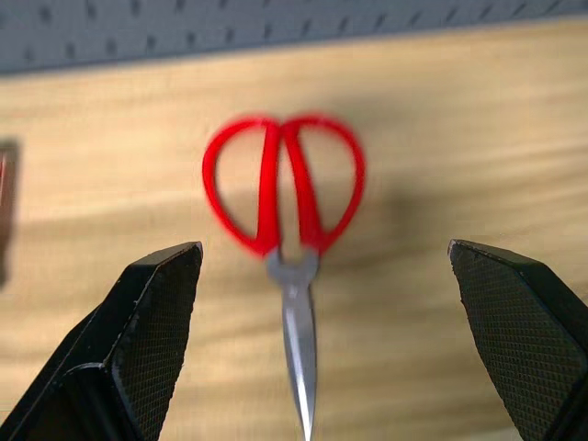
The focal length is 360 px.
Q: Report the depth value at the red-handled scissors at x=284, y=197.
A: 8.4 in
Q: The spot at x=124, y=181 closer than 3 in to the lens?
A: no
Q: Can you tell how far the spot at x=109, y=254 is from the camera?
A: 7.8 in
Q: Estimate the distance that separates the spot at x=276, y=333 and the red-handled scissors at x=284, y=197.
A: 3.0 in
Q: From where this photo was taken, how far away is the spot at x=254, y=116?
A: 9.0 in
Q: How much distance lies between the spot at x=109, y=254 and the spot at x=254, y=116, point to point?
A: 4.7 in
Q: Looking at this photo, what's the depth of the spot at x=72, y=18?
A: 8.9 in
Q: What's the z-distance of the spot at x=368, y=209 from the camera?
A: 8.3 in
